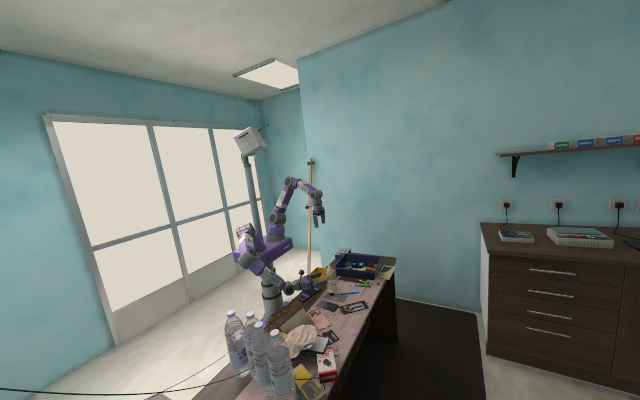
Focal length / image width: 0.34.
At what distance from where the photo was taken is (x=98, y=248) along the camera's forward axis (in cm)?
221.0

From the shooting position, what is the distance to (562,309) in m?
1.429

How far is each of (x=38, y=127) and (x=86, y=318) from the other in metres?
1.724

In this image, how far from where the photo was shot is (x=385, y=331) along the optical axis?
2.043 m

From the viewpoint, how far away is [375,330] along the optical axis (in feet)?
6.863

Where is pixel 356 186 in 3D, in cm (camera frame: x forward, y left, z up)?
(254.4, -39.9, 14.7)

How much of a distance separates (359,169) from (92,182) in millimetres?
2589

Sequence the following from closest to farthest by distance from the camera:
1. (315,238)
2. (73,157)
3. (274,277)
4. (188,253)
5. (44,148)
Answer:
1. (274,277)
2. (44,148)
3. (73,157)
4. (188,253)
5. (315,238)

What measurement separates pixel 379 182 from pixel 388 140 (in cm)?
42.5

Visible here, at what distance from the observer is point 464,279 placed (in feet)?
7.248

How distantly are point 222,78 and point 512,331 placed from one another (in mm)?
3697

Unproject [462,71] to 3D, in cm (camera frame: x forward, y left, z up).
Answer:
(187.8, -114.9, 103.6)

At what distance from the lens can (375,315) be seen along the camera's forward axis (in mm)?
2058

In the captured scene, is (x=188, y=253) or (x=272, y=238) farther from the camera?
(x=188, y=253)

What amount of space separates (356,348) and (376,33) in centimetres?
269.5

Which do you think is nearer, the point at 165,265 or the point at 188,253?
the point at 165,265

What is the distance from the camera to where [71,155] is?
6.822 ft

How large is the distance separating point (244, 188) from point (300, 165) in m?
0.988

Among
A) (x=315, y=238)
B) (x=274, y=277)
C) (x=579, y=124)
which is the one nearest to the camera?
(x=274, y=277)

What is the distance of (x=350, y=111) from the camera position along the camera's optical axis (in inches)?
94.37

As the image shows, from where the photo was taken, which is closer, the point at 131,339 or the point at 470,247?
the point at 470,247

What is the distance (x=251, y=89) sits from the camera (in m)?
3.418

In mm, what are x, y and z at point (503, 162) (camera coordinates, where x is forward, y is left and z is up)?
(1876, -1478, 302)
